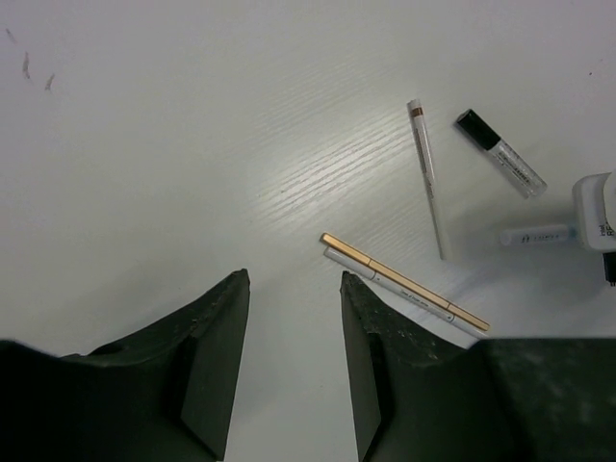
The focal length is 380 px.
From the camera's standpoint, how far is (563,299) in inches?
12.42

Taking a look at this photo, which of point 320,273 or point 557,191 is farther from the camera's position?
point 557,191

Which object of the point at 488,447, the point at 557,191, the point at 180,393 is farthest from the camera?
the point at 557,191

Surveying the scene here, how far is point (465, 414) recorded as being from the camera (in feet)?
0.134

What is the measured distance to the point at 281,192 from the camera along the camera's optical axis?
0.898 ft

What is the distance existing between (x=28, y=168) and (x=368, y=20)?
26.2 centimetres

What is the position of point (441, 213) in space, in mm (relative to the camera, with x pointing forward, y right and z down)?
(295, 102, -14)

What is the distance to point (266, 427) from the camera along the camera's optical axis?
270 millimetres

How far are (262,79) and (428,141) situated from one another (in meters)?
0.135

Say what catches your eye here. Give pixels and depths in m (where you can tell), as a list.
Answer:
- black-capped clear tube [500,154]
- white pencil [428,178]: 0.293 m
- long tan stick [404,279]: 0.288 m
- white stick [358,267]

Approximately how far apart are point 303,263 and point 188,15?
193 millimetres

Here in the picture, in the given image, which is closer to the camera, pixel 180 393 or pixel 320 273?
pixel 180 393

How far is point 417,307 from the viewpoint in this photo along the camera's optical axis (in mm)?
292

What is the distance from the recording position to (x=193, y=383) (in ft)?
0.278

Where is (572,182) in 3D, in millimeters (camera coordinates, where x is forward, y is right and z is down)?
(318, 222, -42)

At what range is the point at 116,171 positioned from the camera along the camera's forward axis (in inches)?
9.99

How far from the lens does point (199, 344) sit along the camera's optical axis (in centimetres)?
8.9

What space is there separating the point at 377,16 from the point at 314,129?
0.103 metres
